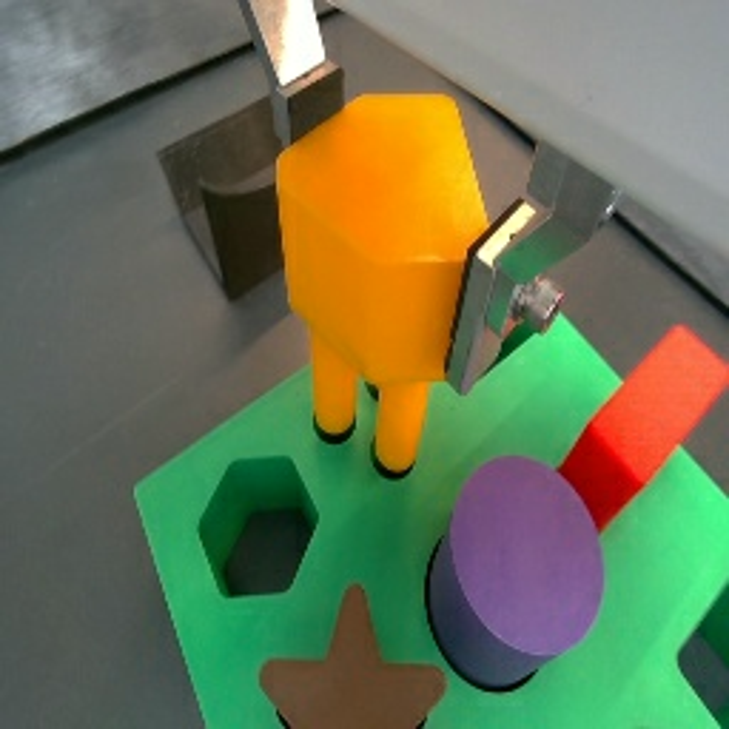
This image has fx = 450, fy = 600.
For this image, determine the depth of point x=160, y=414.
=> That's 0.280 m.
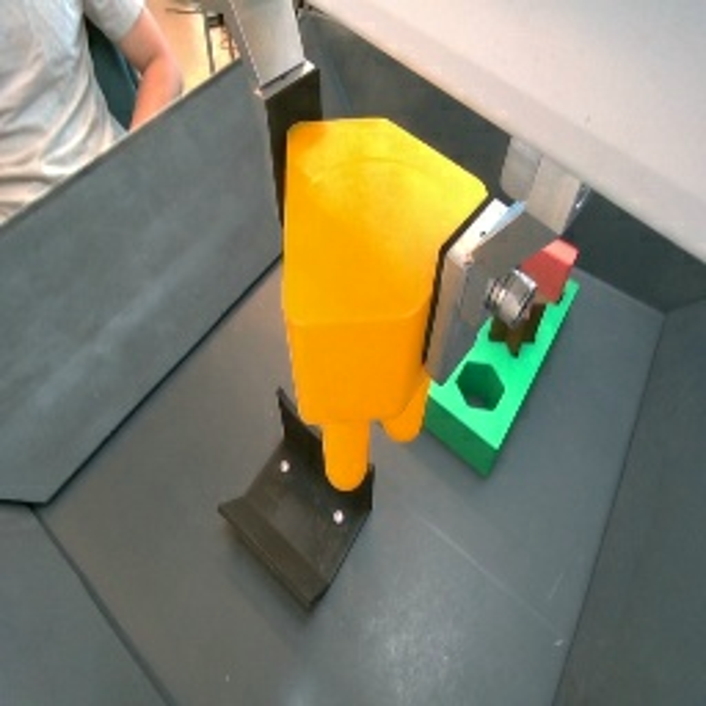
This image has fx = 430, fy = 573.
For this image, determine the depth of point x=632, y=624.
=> That's 0.369 m.
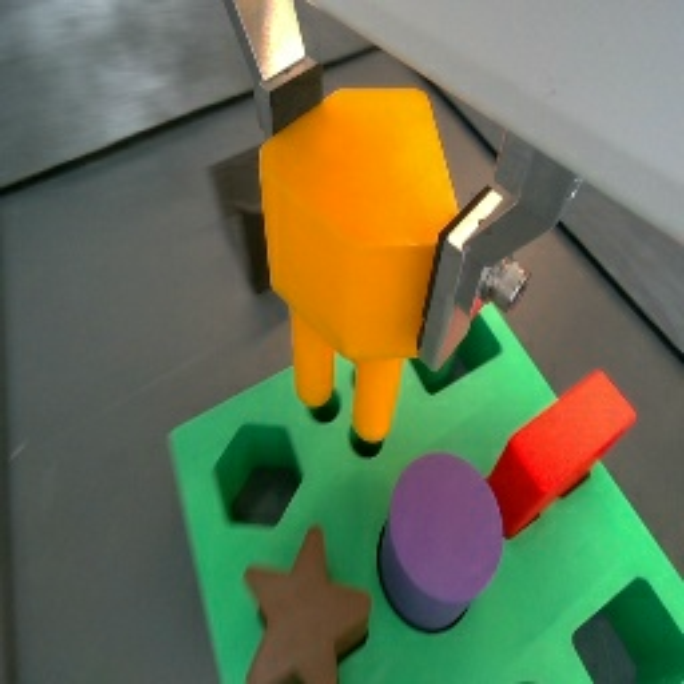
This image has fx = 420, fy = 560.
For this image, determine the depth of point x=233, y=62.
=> That's 0.496 m.
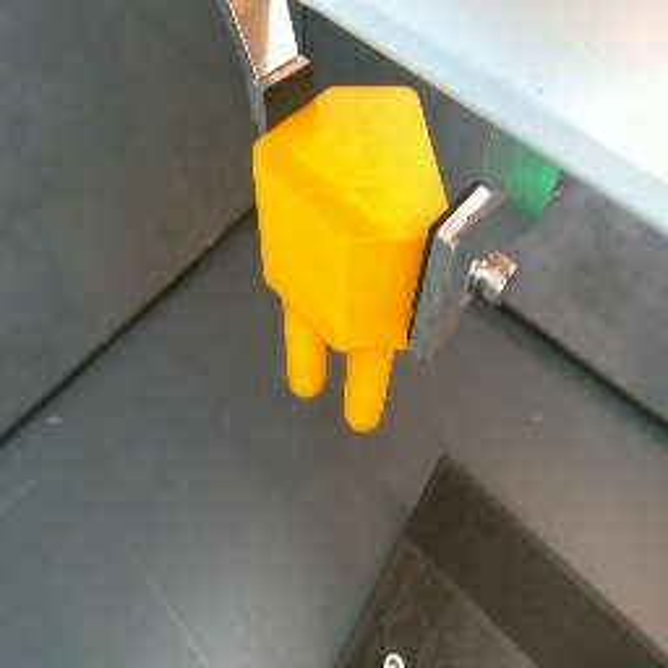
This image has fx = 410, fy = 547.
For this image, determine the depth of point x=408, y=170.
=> That's 0.139 m.
